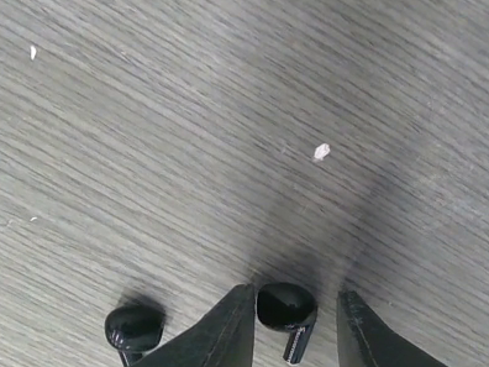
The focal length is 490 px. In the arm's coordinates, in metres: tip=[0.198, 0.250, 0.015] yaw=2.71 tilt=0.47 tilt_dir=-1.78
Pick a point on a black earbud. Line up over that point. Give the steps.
Black earbud: pixel (283, 307)
Where the gripper would land: (293, 302)
Error right in the image ≈ -0.002 m
Error up in the image ≈ 0.001 m
Image right, in the arm's axes = (cos(yaw), sin(yaw)) = (cos(2.71), sin(2.71)) = (-0.908, 0.418)
Image up, in the arm's axes = (-sin(yaw), cos(yaw)) = (-0.418, -0.908)
Move = error right * image right + error up * image up = -0.002 * (-0.908, 0.418) + 0.001 * (-0.418, -0.908) = (0.001, -0.002) m
Goal = tip + move = (0.198, 0.250) + (0.001, -0.002) = (0.199, 0.248) m
Length of the move = sqrt(0.001^2 + (-0.002)^2) = 0.002 m
Lined up before moving (within 0.02 m)? 0.002 < 0.02, so yes
